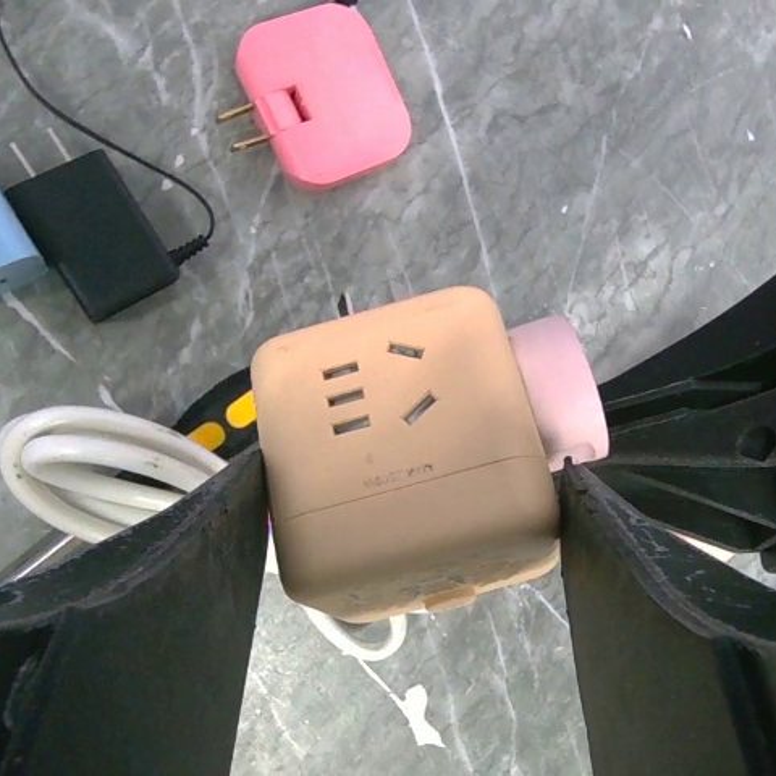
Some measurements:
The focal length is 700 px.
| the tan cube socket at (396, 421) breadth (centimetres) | 5 |
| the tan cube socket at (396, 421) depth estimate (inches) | 5 |
